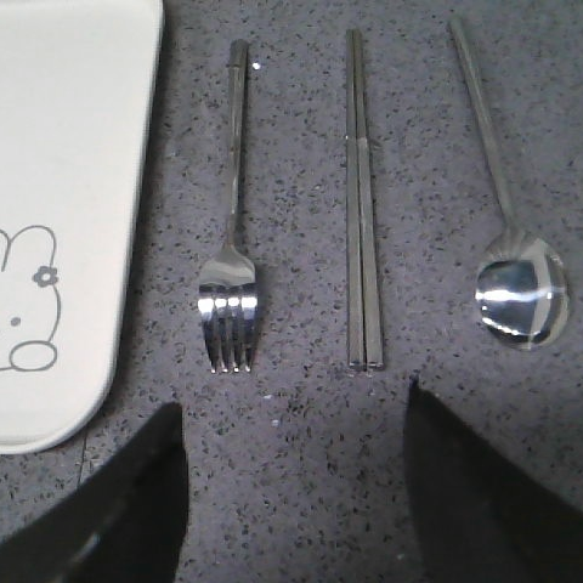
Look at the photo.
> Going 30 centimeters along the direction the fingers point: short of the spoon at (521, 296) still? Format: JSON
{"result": false}
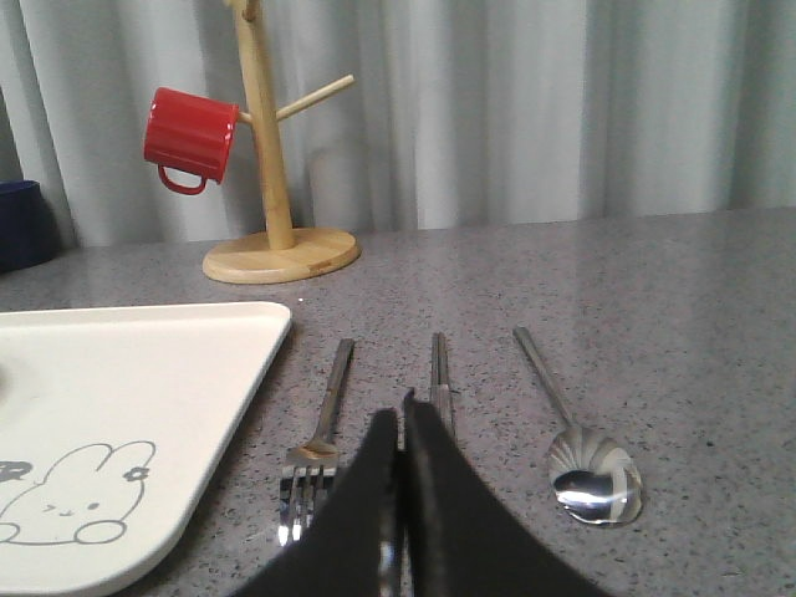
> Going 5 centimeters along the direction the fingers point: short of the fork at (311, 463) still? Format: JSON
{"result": true}
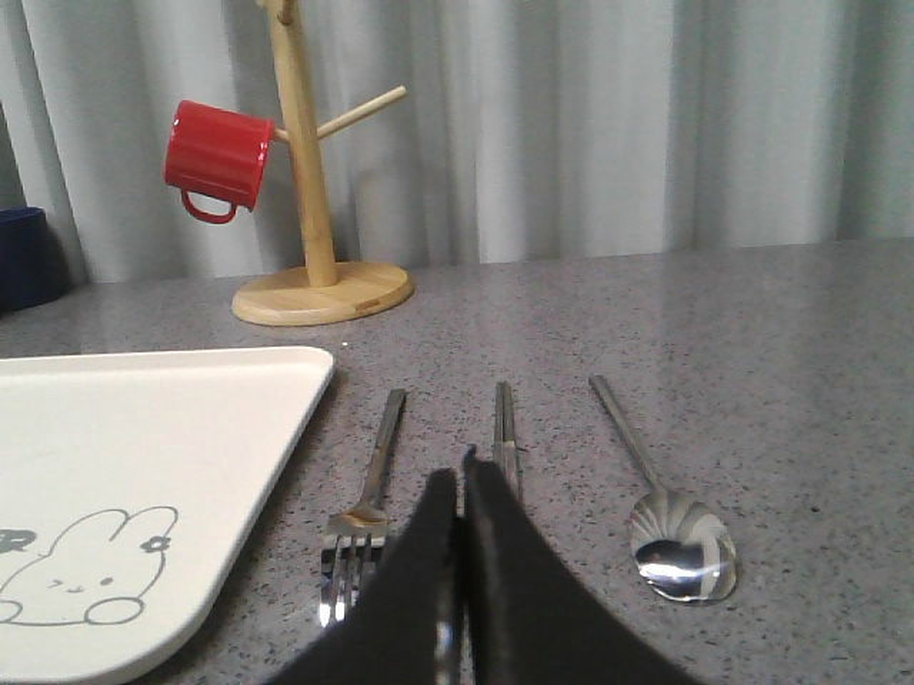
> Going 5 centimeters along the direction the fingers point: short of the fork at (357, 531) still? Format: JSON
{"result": true}
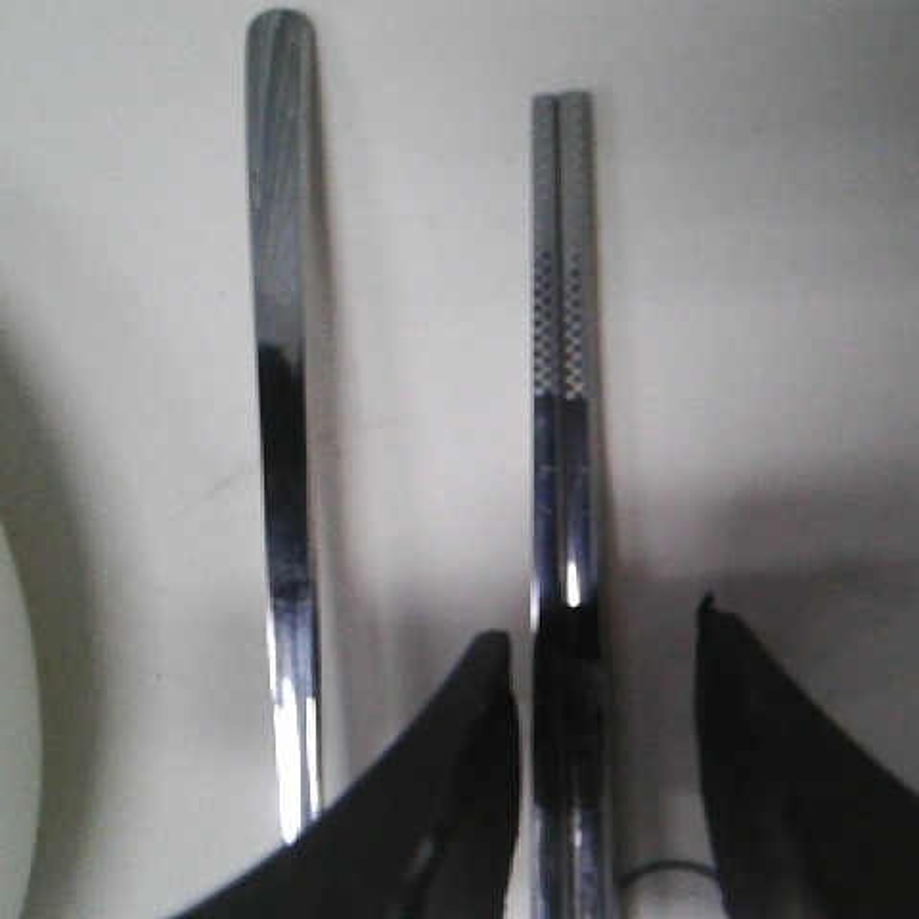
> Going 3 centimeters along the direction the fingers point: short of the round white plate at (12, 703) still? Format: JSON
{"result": false}
